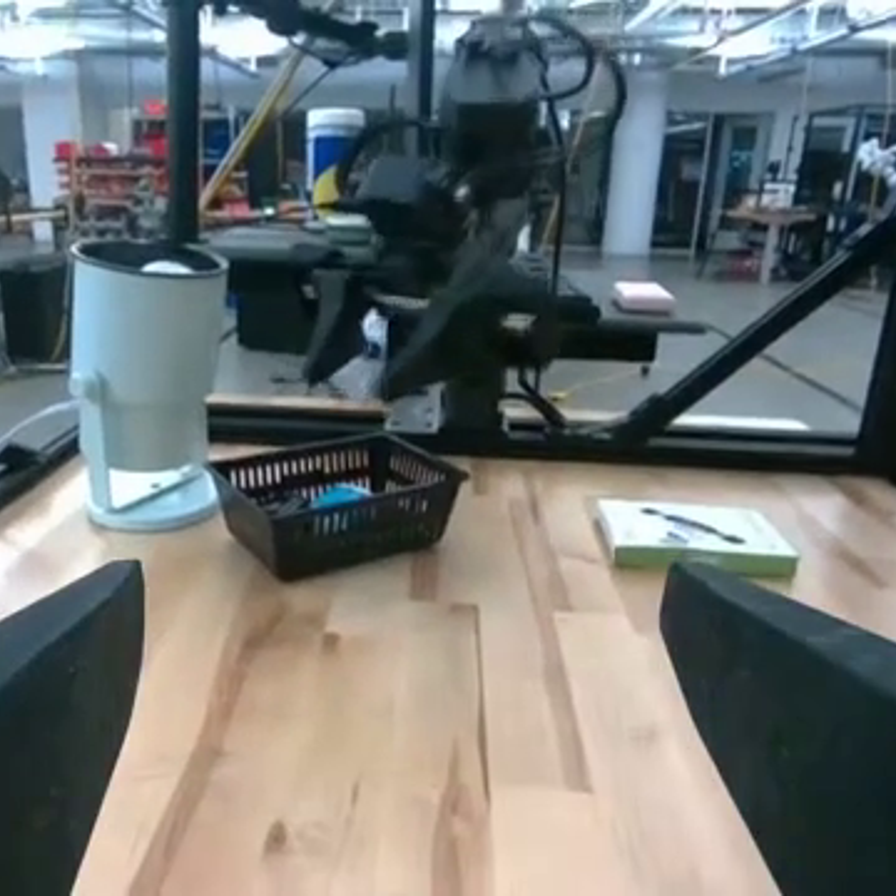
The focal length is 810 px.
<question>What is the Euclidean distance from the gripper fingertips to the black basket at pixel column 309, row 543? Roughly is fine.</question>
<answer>About 34 centimetres</answer>
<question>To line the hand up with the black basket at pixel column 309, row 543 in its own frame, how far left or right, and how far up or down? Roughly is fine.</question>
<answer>3 centimetres to the left, then 14 centimetres down</answer>
